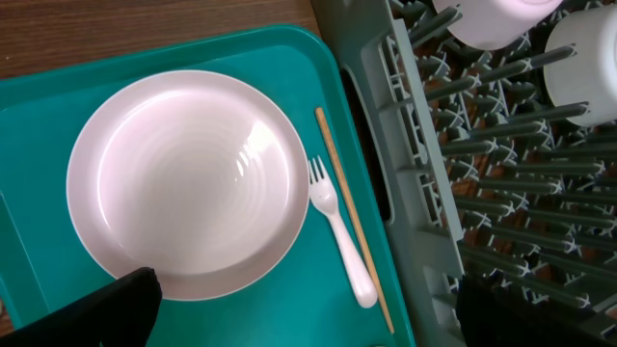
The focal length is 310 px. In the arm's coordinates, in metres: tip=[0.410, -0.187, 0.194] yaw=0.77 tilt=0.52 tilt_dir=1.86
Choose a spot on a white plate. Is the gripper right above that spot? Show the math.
White plate: pixel (187, 177)
Going straight down, the gripper lands at: (252, 212)
Error right in the image ≈ -0.054 m
Error up in the image ≈ 0.030 m
Image right, in the arm's axes = (cos(yaw), sin(yaw)) = (cos(0.77), sin(0.77)) = (0.718, 0.696)
Image up, in the arm's axes = (-sin(yaw), cos(yaw)) = (-0.696, 0.718)
Move = error right × image right + error up × image up = -0.054 × (0.718, 0.696) + 0.030 × (-0.696, 0.718) = (-0.060, -0.016) m
Target = tip + move = (0.410, -0.187) + (-0.060, -0.016) = (0.350, -0.203) m
Length of the move = √((-0.060)² + (-0.016)²) = 0.062 m
Lined up (within 0.02 m)? 0.062 ≥ 0.02, so no
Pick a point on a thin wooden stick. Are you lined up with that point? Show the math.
Thin wooden stick: pixel (322, 120)
Going straight down, the gripper lands at: (252, 212)
Error right in the image ≈ 0.064 m
Error up in the image ≈ 0.084 m
Image right, in the arm's axes = (cos(yaw), sin(yaw)) = (cos(0.77), sin(0.77)) = (0.718, 0.696)
Image up, in the arm's axes = (-sin(yaw), cos(yaw)) = (-0.696, 0.718)
Move = error right × image right + error up × image up = 0.064 × (0.718, 0.696) + 0.084 × (-0.696, 0.718) = (-0.013, 0.105) m
Target = tip + move = (0.410, -0.187) + (-0.013, 0.105) = (0.397, -0.082) m
Length of the move = √((-0.013)² + 0.105²) = 0.106 m
Lined up (within 0.02 m)? 0.106 ≥ 0.02, so no
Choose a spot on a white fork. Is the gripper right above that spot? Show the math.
White fork: pixel (322, 192)
Going straight down, the gripper lands at: (252, 212)
Error right in the image ≈ 0.065 m
Error up in the image ≈ 0.018 m
Image right, in the arm's axes = (cos(yaw), sin(yaw)) = (cos(0.77), sin(0.77)) = (0.718, 0.696)
Image up, in the arm's axes = (-sin(yaw), cos(yaw)) = (-0.696, 0.718)
Move = error right × image right + error up × image up = 0.065 × (0.718, 0.696) + 0.018 × (-0.696, 0.718) = (0.034, 0.058) m
Target = tip + move = (0.410, -0.187) + (0.034, 0.058) = (0.444, -0.129) m
Length of the move = √(0.034² + 0.058²) = 0.067 m
Lined up (within 0.02 m)? 0.067 ≥ 0.02, so no
